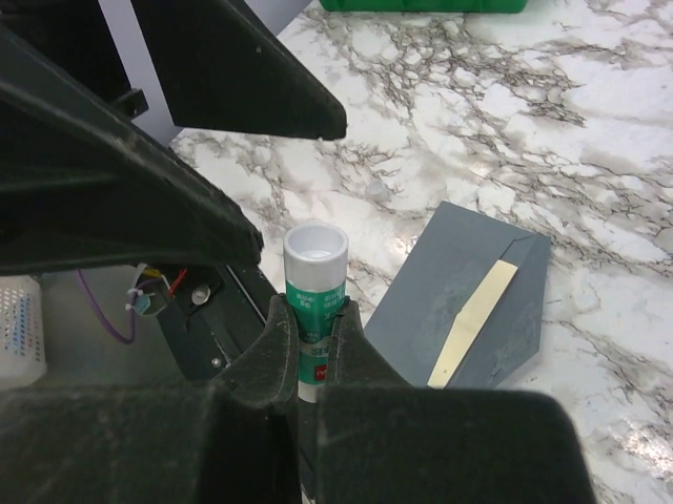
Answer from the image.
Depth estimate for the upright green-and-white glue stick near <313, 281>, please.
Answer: Looks like 0.121 m.
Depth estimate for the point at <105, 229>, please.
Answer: Looks like 0.103 m.
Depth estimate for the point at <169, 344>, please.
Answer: Looks like 0.557 m.
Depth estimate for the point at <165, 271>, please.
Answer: Looks like 0.609 m.
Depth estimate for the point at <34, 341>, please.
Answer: Looks like 0.640 m.
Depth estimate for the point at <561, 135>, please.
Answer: Looks like 0.446 m.
